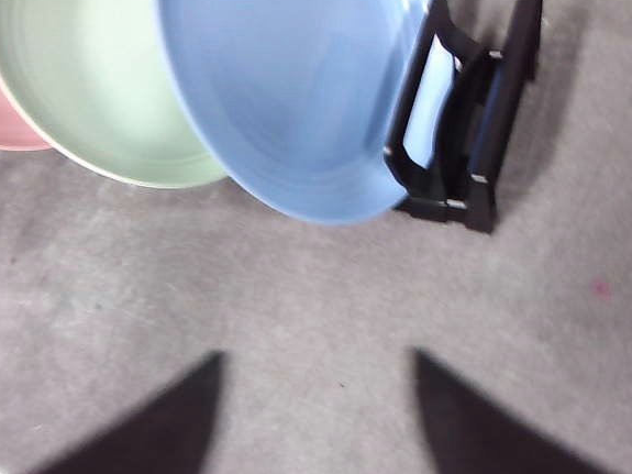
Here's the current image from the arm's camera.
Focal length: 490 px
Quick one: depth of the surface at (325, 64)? The depth is 301 mm.
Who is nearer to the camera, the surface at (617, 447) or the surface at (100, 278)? The surface at (617, 447) is closest.
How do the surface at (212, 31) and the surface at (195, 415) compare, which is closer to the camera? The surface at (195, 415) sits closer.
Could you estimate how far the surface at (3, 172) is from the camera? 476 mm or so.
